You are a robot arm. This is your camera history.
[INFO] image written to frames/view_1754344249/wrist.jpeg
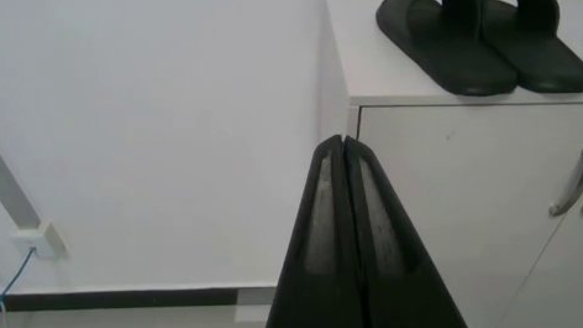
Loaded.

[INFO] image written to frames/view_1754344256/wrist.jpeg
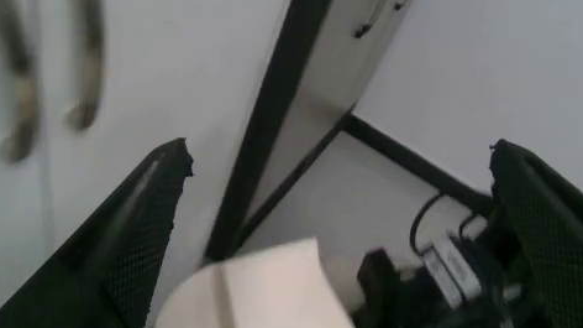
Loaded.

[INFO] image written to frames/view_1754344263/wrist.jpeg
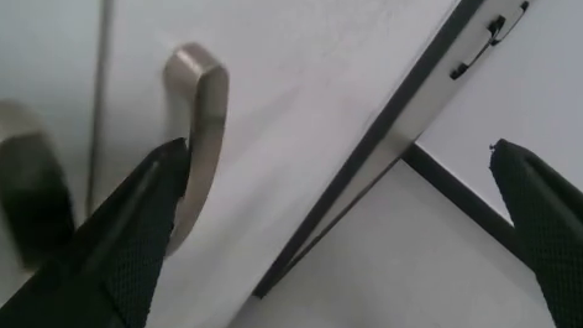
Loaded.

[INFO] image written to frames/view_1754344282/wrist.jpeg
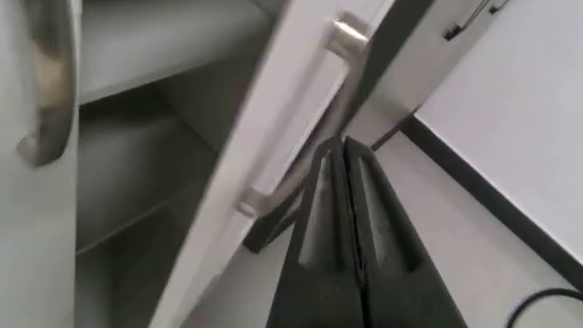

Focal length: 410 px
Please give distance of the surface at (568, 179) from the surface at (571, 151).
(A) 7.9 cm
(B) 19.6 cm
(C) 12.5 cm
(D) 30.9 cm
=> (A)
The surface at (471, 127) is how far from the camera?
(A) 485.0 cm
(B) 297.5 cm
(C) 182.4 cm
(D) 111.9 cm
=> (D)
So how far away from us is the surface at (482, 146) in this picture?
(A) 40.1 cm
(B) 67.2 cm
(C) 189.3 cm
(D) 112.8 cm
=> (D)
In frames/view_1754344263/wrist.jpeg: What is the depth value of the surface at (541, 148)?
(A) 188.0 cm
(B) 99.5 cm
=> (B)
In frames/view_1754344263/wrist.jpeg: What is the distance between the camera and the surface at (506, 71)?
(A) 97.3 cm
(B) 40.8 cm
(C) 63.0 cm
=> (A)
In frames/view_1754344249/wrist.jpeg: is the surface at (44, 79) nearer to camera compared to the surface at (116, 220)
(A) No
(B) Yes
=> (B)
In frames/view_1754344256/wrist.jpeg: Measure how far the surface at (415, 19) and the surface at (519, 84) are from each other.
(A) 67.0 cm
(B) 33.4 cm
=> (B)
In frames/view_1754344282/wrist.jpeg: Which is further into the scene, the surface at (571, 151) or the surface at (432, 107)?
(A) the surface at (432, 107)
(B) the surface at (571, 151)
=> (A)
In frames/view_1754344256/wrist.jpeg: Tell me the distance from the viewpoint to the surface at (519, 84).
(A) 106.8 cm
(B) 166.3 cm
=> (A)
